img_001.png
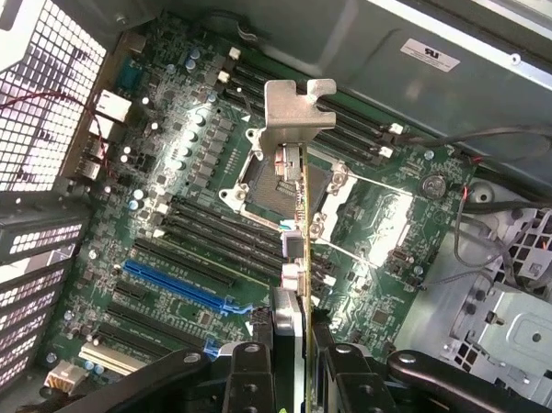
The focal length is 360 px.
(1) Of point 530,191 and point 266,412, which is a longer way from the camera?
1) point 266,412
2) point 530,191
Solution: 2)
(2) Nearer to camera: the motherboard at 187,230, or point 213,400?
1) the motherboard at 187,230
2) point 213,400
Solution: 2)
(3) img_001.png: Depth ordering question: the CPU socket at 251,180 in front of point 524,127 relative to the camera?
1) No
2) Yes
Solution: 1)
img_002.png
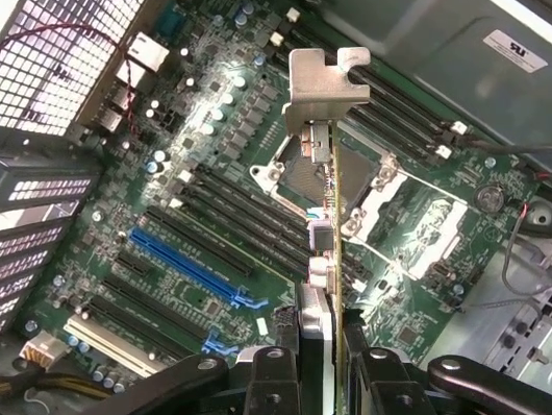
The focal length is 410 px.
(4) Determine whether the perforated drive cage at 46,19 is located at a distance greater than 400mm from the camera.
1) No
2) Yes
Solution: 1)
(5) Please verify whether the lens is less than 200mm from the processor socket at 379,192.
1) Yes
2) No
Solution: 2)
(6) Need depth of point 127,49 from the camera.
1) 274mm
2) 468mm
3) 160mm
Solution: 1)
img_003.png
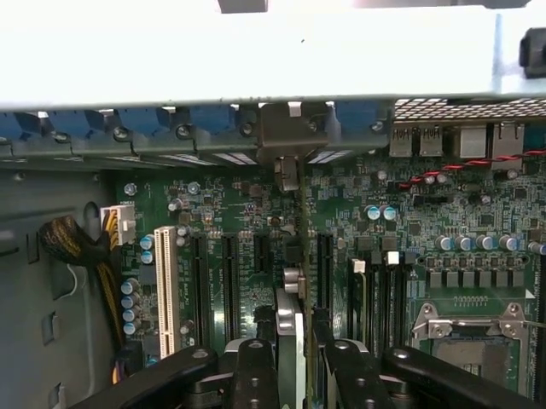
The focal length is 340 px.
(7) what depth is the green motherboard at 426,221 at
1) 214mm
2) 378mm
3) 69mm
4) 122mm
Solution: 1)
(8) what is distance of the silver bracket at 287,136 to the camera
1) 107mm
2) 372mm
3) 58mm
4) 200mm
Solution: 1)
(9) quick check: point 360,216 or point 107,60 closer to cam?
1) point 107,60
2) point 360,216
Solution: 1)
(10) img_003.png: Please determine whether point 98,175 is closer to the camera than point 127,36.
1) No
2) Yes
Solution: 1)
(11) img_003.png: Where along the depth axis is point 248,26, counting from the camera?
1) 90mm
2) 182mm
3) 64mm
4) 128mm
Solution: 3)
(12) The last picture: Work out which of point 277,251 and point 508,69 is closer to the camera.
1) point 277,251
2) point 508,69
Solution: 2)
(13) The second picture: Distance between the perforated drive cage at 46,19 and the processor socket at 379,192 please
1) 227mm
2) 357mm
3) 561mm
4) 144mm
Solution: 1)
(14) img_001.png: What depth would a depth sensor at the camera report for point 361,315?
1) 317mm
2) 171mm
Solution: 1)
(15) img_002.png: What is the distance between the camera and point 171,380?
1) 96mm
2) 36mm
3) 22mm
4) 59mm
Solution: 1)
